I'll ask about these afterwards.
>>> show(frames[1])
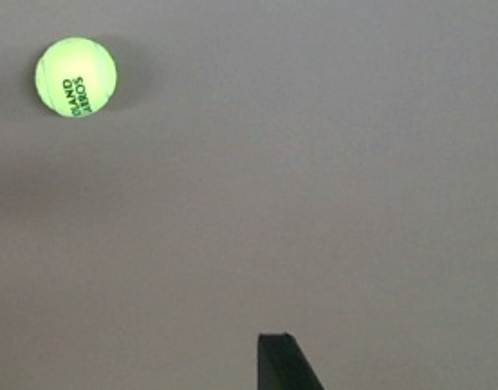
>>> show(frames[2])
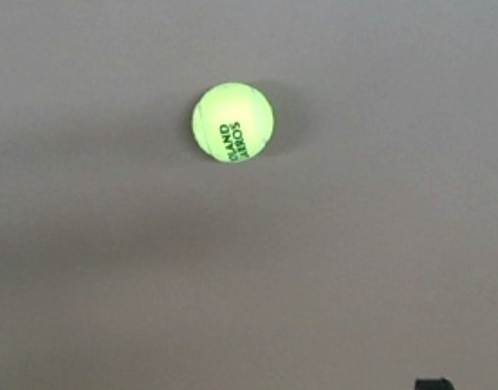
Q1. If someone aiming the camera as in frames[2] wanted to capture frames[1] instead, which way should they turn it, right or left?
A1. Right.

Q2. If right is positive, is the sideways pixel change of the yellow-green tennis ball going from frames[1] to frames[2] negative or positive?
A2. Positive.

